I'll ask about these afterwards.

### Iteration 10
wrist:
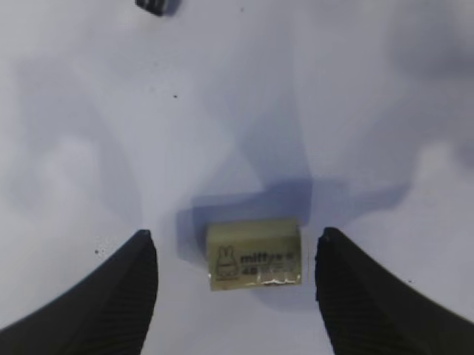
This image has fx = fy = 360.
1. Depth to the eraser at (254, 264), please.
0.123 metres
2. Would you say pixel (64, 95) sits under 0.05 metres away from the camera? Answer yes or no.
no

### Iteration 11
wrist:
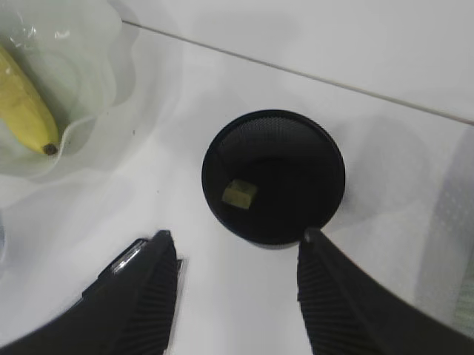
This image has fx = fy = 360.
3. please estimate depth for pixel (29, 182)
0.336 metres
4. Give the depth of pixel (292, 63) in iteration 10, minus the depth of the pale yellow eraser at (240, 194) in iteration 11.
-0.168 metres

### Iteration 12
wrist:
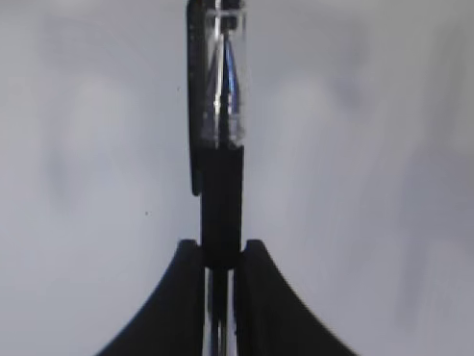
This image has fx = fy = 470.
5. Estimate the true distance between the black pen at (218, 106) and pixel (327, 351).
0.050 metres
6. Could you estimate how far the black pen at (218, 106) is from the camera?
0.097 metres
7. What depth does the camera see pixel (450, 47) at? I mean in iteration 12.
0.242 metres
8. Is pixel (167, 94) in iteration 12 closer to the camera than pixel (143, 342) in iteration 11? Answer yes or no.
no
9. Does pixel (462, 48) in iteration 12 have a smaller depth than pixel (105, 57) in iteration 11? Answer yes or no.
yes
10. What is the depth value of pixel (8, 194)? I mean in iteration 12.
0.252 metres
